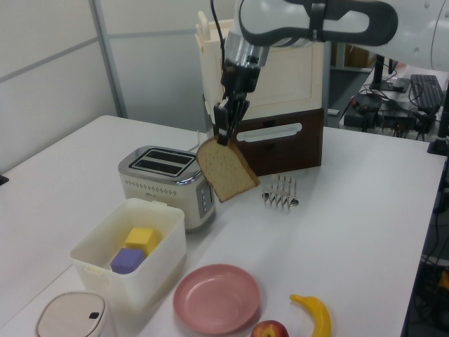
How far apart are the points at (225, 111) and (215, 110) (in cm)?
2.0
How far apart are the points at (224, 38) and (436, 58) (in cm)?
43.3
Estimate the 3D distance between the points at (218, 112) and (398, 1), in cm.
38.5
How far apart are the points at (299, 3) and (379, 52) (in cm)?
14.3
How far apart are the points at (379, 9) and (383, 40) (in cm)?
4.3
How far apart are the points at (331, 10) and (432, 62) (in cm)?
16.4
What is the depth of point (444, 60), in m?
0.601
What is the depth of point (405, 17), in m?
0.603
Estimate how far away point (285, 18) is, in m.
0.669
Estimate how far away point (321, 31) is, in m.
0.646
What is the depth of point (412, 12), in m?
0.601
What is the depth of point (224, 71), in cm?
86.9
